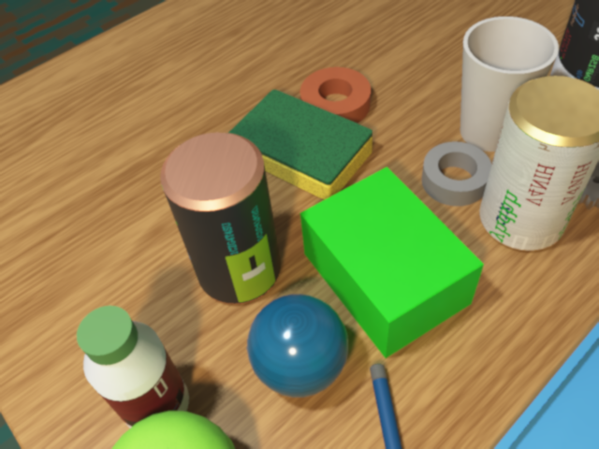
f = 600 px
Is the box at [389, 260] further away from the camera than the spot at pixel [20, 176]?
no
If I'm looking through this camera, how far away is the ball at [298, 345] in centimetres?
36.5 centimetres
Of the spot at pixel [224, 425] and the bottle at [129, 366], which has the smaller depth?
the bottle at [129, 366]
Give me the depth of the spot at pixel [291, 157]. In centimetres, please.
50.7 centimetres
